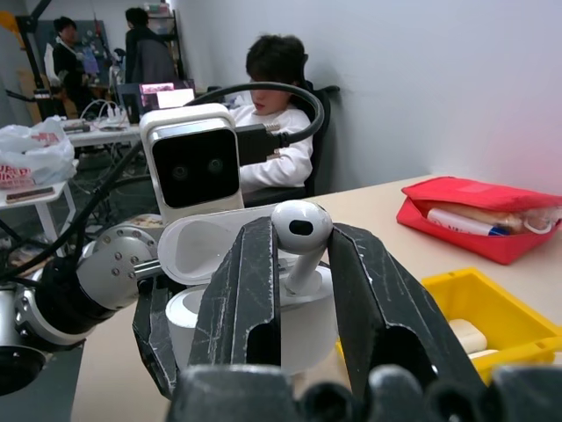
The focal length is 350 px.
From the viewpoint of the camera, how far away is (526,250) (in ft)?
1.804

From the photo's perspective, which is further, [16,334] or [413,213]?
[413,213]

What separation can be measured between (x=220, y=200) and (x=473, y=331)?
13.48 inches

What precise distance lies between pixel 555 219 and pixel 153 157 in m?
0.669

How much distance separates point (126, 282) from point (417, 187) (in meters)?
0.563

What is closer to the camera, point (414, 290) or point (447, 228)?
point (414, 290)

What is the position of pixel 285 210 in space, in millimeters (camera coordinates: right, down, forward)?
(2, 0, 97)

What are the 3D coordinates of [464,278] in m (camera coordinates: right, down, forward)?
(0.211, 0.076, 0.386)

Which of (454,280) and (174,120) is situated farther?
(454,280)

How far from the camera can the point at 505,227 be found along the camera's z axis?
0.536 meters

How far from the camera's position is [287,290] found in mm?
115

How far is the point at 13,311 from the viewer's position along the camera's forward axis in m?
0.264

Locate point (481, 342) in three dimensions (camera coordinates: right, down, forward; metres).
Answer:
(0.216, 0.138, 0.358)

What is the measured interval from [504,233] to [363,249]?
0.568m

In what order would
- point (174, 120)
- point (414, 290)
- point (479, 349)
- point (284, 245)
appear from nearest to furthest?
point (414, 290), point (284, 245), point (174, 120), point (479, 349)

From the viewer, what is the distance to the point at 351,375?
0.235 ft

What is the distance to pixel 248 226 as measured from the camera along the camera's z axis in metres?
0.086

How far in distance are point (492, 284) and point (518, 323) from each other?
0.046 metres

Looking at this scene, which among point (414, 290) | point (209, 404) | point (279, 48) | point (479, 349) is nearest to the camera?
point (209, 404)

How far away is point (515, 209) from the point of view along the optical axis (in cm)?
53.2

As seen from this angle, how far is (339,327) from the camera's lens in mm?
81

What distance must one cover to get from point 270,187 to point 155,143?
91.7 centimetres

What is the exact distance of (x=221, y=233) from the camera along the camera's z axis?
0.154 metres
